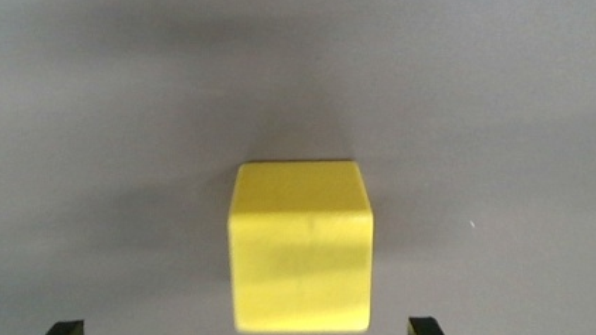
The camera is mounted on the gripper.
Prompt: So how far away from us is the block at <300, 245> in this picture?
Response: roughly 19.0 cm

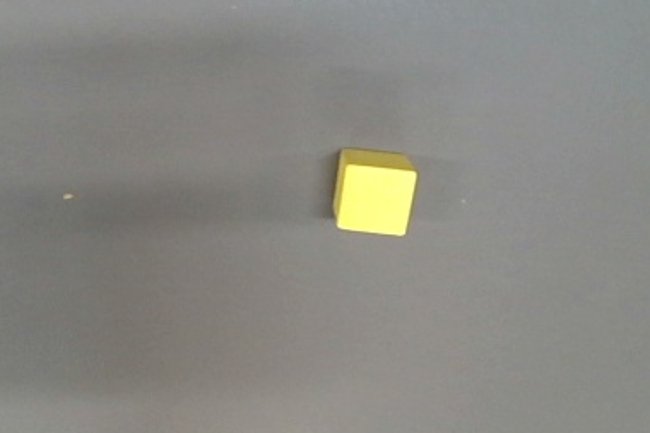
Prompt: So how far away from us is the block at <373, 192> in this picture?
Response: roughly 47.7 cm

